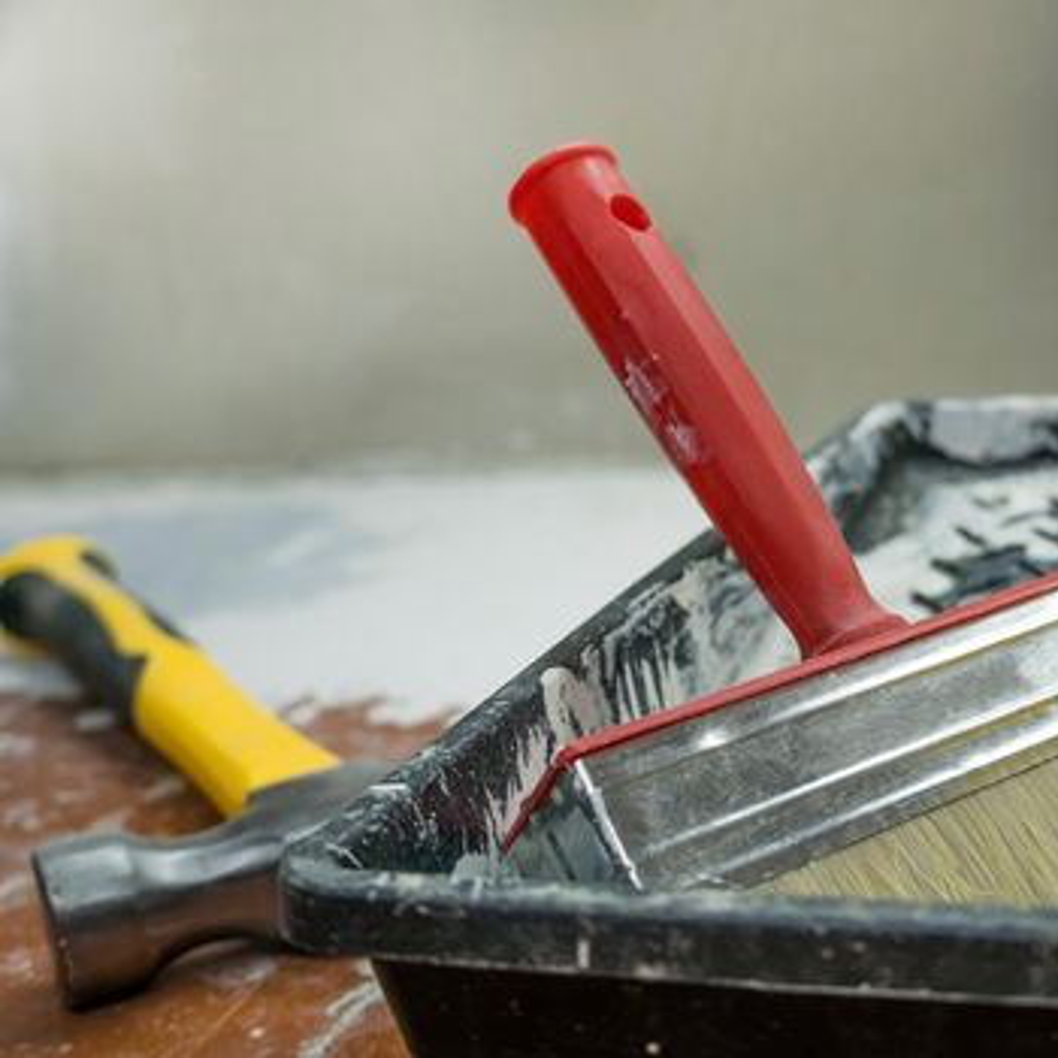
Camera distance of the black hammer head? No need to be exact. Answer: It's about 70 cm away.
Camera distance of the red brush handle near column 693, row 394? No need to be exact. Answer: It's about 57 cm away.
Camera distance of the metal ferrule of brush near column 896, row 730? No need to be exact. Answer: It's about 52 cm away.
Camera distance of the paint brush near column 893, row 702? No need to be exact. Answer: It's about 52 cm away.
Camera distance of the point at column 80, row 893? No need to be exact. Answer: It's about 69 cm away.
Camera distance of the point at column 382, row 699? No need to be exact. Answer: It's about 95 cm away.
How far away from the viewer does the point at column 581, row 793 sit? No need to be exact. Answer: 49 cm or so.
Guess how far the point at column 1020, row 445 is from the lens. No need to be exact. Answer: Roughly 86 cm.
